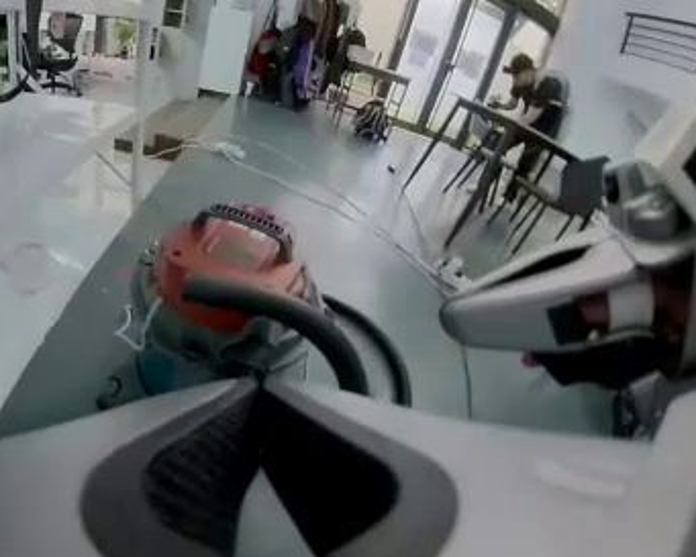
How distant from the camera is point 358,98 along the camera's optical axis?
3.49 meters

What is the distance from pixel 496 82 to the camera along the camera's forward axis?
157.68 inches

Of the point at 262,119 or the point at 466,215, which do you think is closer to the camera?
the point at 466,215

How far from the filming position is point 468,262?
1.68 metres

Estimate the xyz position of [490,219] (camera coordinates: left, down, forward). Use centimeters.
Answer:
(-111.2, -42.2, 238.4)

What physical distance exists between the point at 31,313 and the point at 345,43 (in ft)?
12.55

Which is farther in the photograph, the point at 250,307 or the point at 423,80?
the point at 423,80

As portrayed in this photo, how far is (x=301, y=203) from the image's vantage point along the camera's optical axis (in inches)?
58.09

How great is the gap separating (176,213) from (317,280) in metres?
0.60

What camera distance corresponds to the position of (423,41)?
138.90 inches

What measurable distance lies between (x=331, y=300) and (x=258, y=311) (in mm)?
707

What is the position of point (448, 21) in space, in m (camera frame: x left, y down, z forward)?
(-1.590, -3.311, 3.395)

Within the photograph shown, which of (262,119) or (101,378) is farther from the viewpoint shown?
(262,119)

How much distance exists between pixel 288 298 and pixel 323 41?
373.7 centimetres

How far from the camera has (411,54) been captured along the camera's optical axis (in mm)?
3610

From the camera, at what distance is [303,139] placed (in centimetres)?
234.2

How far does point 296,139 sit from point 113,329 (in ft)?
6.95

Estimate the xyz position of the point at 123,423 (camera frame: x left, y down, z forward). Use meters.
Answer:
(0.054, 0.040, 0.063)

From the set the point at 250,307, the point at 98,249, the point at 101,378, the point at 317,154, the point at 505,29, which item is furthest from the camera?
the point at 505,29

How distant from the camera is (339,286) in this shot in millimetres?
1117

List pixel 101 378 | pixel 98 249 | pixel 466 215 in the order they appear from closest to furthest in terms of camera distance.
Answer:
pixel 101 378, pixel 98 249, pixel 466 215

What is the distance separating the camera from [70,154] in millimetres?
481

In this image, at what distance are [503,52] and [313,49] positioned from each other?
2825 millimetres
